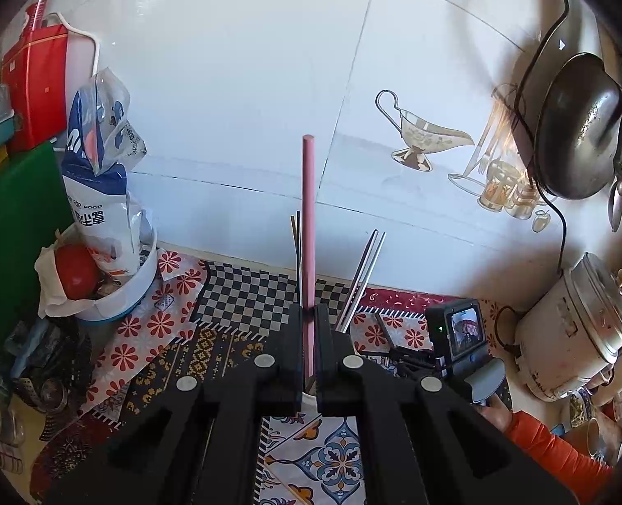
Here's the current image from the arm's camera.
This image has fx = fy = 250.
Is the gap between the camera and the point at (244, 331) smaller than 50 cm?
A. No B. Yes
B.
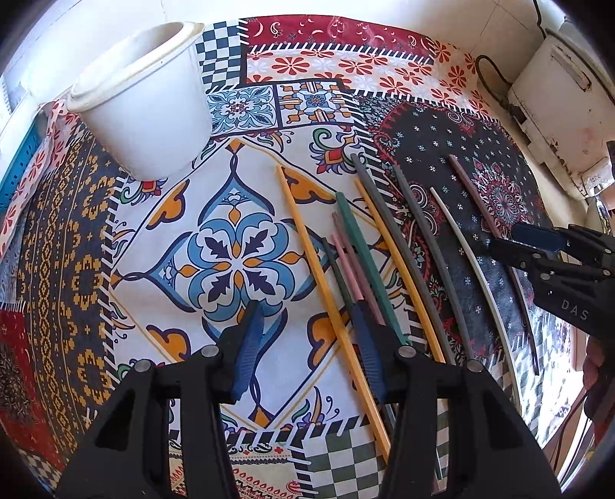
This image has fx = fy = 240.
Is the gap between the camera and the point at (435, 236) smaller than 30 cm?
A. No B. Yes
B.
